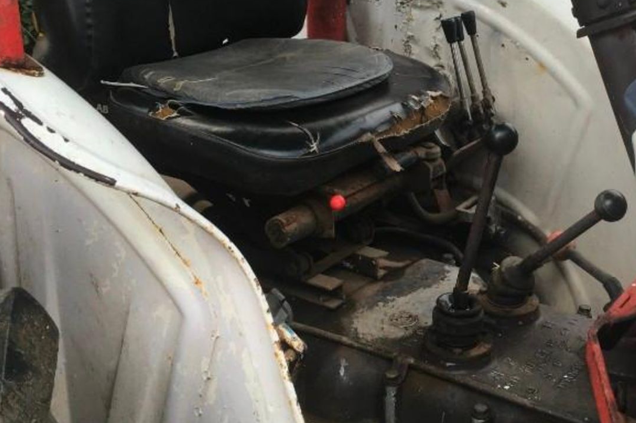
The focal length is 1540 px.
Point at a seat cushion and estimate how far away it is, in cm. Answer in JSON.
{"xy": [282, 131], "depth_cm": 202.3}
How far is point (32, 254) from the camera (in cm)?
163.9
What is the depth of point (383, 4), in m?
2.515
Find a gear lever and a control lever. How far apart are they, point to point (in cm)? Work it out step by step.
Gear lever: pixel (523, 268), depth: about 198.4 cm
Control lever: pixel (461, 304), depth: about 193.9 cm
Difference across the image: about 9.0 cm
Depth difference = 198.4 - 193.9 = 4.5 cm
Total distance = sqrt(difference across the image^2 + depth difference^2) = sqrt(9.0^2 + 4.5^2) = 10.1 cm
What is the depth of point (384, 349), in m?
1.965
